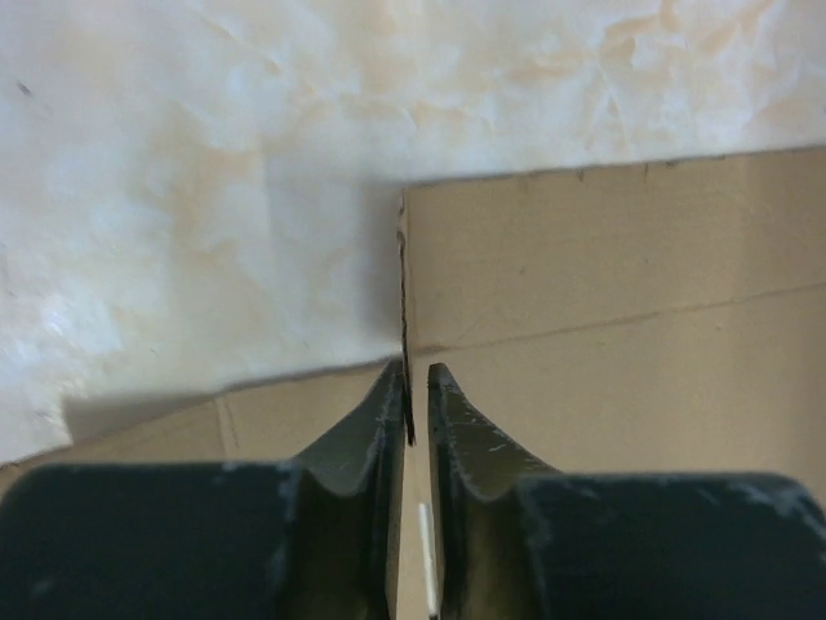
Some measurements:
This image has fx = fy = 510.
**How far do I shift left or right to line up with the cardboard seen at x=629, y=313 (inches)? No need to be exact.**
3 to the right

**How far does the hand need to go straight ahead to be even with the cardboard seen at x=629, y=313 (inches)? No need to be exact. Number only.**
2

